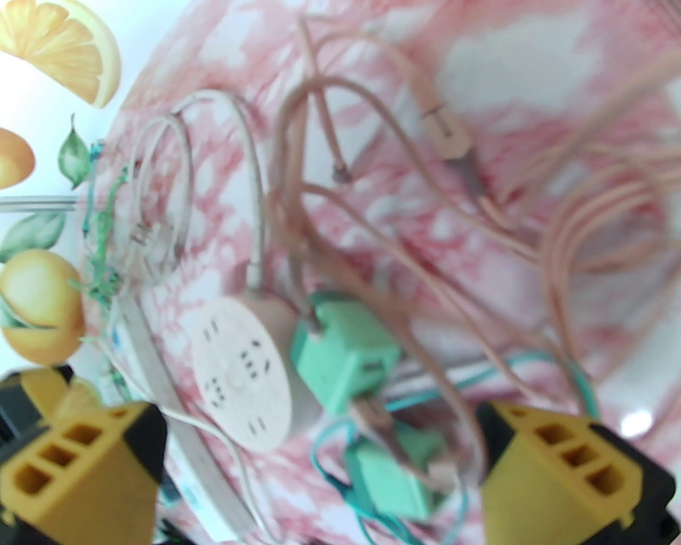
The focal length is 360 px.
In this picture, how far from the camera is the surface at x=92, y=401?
65.9 cm
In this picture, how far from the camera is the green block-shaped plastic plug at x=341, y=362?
13.6 cm
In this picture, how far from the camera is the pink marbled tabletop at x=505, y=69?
11.6 cm
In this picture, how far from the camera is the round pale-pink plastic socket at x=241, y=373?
19.4 cm
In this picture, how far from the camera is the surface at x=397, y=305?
15.9 cm
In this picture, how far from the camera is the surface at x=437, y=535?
14.2 cm
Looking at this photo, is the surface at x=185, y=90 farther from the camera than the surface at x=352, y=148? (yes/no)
yes
